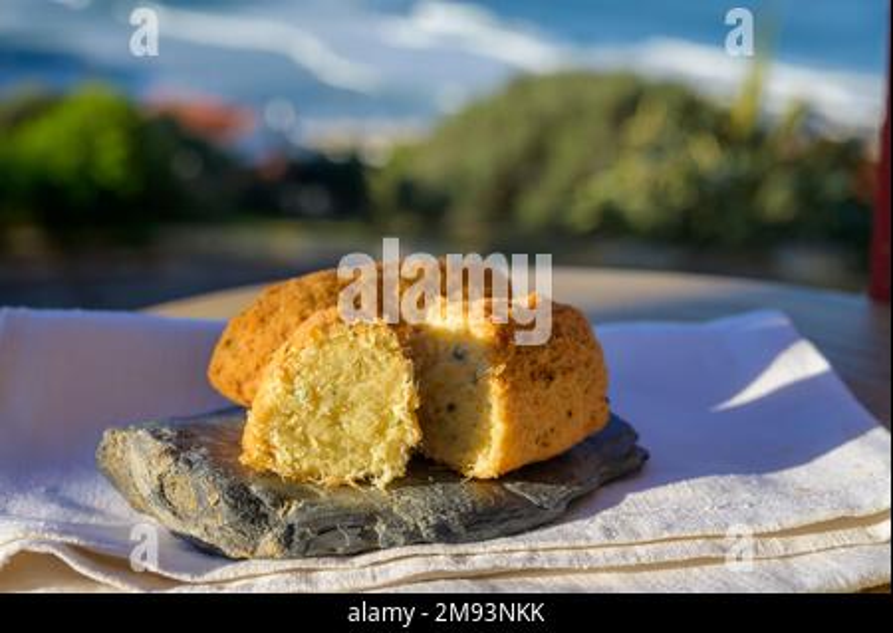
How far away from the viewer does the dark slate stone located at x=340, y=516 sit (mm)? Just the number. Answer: 578
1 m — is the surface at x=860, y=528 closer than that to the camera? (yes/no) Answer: Yes.
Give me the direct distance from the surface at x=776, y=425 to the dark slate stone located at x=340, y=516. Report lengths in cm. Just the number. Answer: 20.7
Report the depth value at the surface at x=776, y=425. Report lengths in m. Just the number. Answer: 0.716
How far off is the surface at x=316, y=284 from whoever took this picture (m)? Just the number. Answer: 0.656
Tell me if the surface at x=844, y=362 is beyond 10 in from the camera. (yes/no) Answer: Yes.
